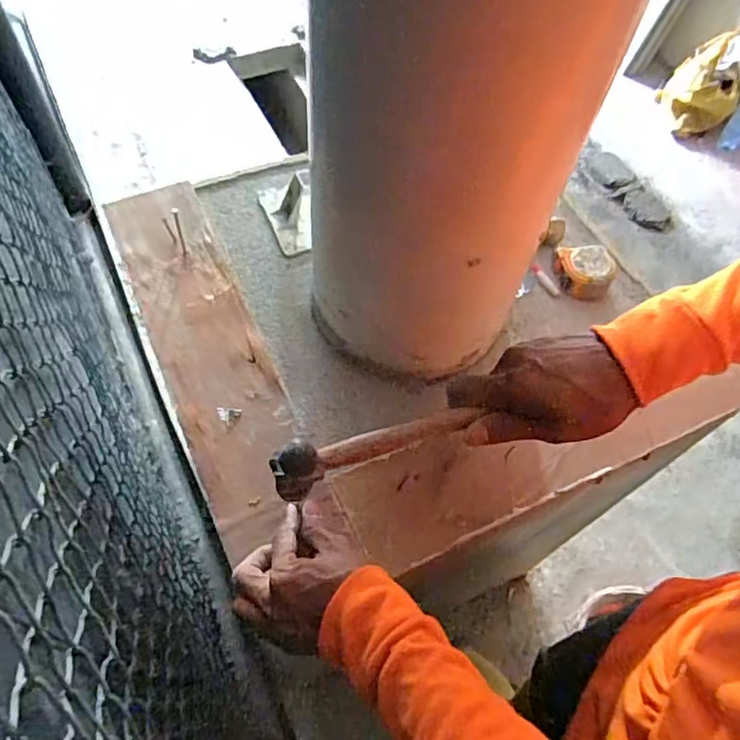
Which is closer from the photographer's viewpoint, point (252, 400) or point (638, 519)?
point (252, 400)

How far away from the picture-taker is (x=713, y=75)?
197.1 centimetres

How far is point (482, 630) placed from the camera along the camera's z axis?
1.330 metres

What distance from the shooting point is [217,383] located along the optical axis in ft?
1.987

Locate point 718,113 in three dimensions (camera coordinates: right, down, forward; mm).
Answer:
(1161, -857, 1986)

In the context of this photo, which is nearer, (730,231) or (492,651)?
(492,651)

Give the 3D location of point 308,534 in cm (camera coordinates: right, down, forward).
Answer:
(-5.3, 14.1, 50.9)

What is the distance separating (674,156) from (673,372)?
6.396 ft

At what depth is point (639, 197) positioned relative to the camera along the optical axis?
76.12 inches

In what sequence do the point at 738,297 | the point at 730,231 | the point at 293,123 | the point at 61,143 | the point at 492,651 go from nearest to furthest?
1. the point at 738,297
2. the point at 492,651
3. the point at 61,143
4. the point at 730,231
5. the point at 293,123

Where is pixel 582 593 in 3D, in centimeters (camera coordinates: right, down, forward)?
(47.9, 50.4, 134.3)

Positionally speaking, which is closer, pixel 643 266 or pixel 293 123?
pixel 643 266

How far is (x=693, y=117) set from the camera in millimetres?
2018

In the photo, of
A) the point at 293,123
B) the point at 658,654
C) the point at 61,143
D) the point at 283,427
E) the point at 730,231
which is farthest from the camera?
the point at 293,123

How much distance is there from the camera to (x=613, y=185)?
6.392ft

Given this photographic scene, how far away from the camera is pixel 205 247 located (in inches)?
27.34

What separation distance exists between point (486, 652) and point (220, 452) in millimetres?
998

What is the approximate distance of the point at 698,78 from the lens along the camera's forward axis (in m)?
2.006

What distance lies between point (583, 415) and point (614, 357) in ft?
0.150

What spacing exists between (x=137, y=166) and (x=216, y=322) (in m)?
1.514

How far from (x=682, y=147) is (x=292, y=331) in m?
1.926

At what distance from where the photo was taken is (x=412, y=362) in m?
0.619

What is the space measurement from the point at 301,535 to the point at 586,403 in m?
0.257
